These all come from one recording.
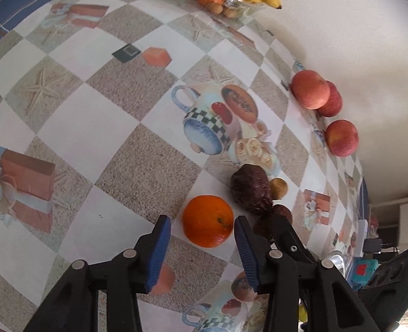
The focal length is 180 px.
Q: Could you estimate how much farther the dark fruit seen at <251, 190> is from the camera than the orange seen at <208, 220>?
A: Around 2.0 centimetres deeper.
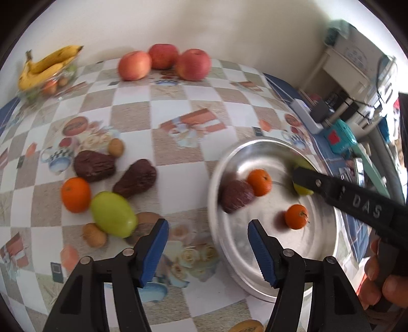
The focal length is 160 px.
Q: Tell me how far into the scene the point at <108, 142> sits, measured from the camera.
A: That's 18.1 centimetres.
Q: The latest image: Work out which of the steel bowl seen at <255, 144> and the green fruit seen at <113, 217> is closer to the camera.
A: Pretty sure it's the green fruit.
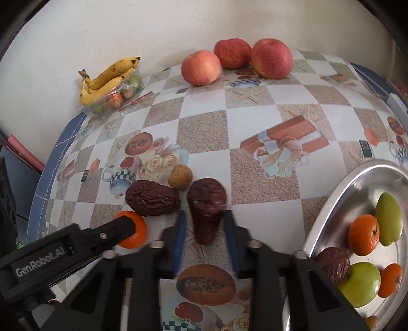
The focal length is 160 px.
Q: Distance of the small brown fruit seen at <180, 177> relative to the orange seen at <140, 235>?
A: About 6.8 centimetres apart.
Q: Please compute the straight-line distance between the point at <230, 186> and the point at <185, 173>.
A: It's about 4.5 centimetres.
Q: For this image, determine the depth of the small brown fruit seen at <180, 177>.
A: The depth is 14.7 centimetres.
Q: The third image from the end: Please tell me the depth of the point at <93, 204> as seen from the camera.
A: Depth: 10.7 centimetres.
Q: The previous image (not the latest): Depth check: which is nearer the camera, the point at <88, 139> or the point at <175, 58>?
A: The point at <88, 139>, by the look of it.
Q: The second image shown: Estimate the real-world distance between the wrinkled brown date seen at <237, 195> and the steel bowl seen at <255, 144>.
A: I'd say 8.8 centimetres.
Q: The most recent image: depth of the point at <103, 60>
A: Depth: 30.0 centimetres.
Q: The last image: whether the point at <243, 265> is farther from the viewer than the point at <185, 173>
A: No
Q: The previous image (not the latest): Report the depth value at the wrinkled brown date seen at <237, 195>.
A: Roughly 16.8 centimetres from the viewpoint.
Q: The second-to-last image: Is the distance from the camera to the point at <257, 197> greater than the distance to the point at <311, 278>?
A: Yes
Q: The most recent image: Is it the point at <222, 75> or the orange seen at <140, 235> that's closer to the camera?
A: That's the orange seen at <140, 235>.
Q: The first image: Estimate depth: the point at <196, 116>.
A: It's roughly 16.1 centimetres from the lens.
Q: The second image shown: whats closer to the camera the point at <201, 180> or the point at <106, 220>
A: Closer: the point at <106, 220>
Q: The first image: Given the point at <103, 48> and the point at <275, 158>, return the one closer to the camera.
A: The closer one is the point at <103, 48>.
